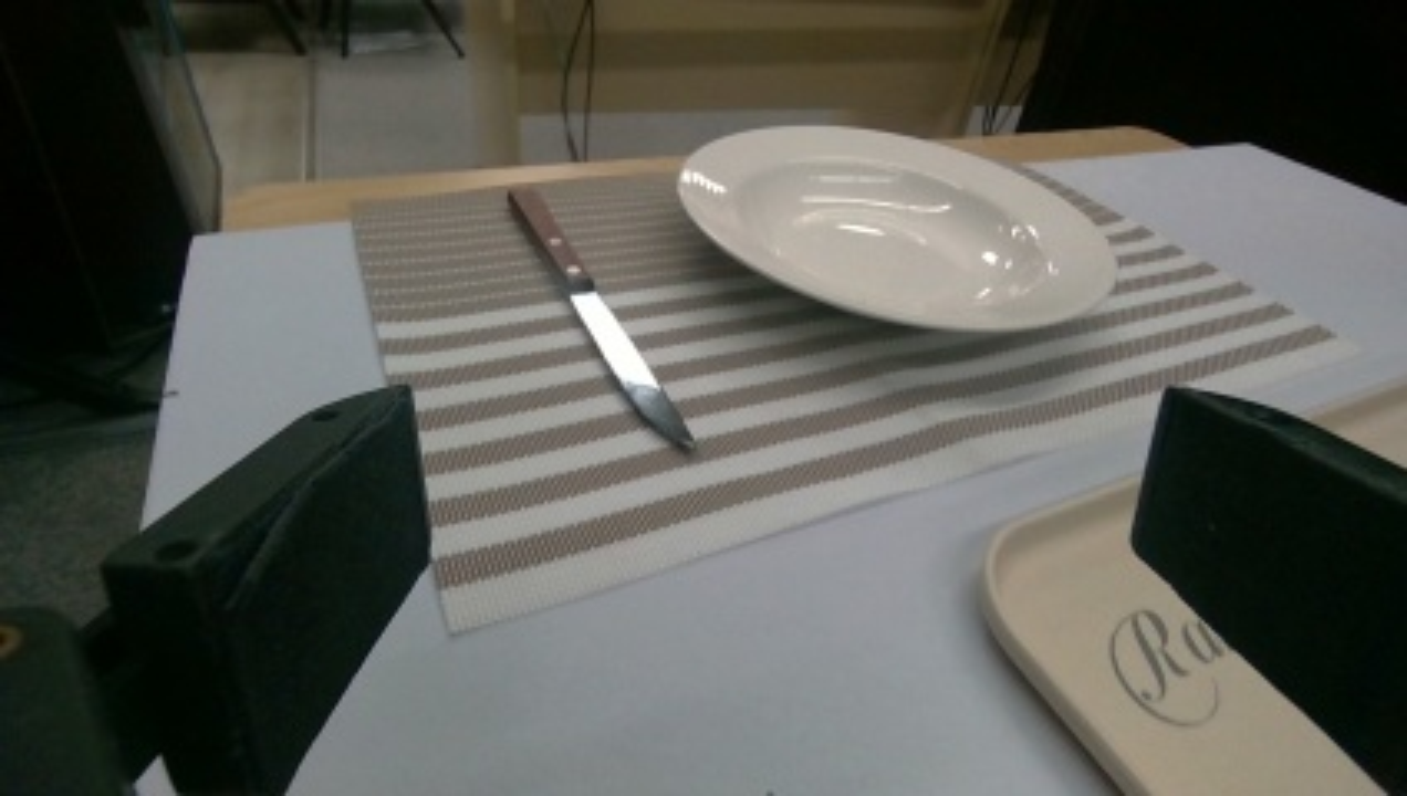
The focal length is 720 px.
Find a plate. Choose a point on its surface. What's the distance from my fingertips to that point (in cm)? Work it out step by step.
Where the fingertips would meet: pixel (768, 411), depth ≈ 11.2 cm
Plate: pixel (877, 220), depth ≈ 40.2 cm
Forward = object depth - fingertip depth = 40.2 - 11.2 = 29.0 cm
Right of the fingertips ≈ 8.7 cm
Down from the fingertips ≈ -10.1 cm
Straight-line distance = √(forward² + right² + down²) = √(29.0² + 8.7² + (-10.1)²) = 31.9 cm
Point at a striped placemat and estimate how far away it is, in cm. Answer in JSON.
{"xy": [847, 409], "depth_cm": 28.3}
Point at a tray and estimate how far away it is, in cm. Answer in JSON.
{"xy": [1189, 728], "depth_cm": 19.2}
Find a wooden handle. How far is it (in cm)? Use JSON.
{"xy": [525, 200], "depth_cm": 37.6}
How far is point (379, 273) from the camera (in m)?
0.32
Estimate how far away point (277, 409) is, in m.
0.25
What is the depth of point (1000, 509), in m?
0.25
